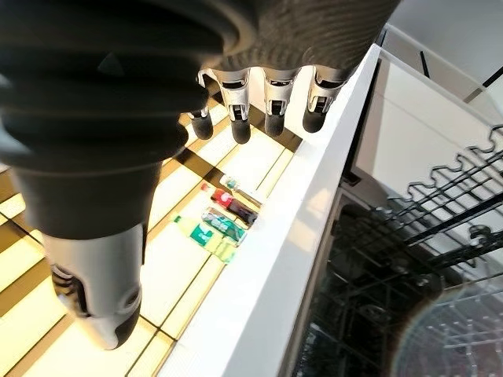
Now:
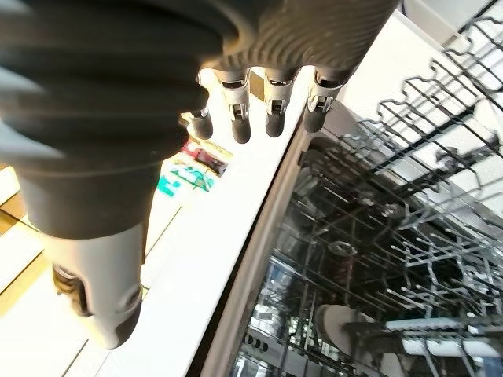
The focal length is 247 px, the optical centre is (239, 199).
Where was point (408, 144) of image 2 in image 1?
[440, 222]
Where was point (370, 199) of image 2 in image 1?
[404, 268]
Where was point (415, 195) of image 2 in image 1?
[451, 268]
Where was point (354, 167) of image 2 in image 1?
[387, 237]
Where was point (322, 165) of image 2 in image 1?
[355, 232]
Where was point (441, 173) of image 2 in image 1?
[475, 250]
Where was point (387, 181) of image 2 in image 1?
[420, 252]
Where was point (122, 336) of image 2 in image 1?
on the gripper
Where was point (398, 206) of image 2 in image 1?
[434, 276]
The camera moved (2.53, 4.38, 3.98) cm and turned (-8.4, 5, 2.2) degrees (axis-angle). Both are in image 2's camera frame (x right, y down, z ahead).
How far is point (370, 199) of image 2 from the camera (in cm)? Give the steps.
Same point in image 1: (404, 268)
Lens distortion: small
With the camera's turn undone = (404, 268) rotated by (8.4, -5, -2.2) degrees = (372, 222)
Parallax in y = 222 − 199 = 23 px
Pixels from centre = 222 − 199 = 23 px
Depth = (focal length × move down − pixels from centre × move ahead) / parallax = (247 × 4.38 − 23 × 3.98) / 23 = (1081.86 − 91.54) / 23 = 990.32 / 23 = 43.1 cm
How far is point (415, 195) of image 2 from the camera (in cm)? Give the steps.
Same point in image 1: (451, 268)
Lens distortion: small
With the camera's turn undone = (451, 268) rotated by (8.4, -5, -2.2) degrees = (413, 220)
Parallax in y = 220 − 195 = 25 px
Pixels from centre = 220 − 199 = 21 px
Depth = (focal length × move down − pixels from centre × move ahead) / parallax = (247 × 4.38 − 21 × 3.98) / 25 = (1081.86 − 83.58) / 25 = 998.28 / 25 = 39.9 cm
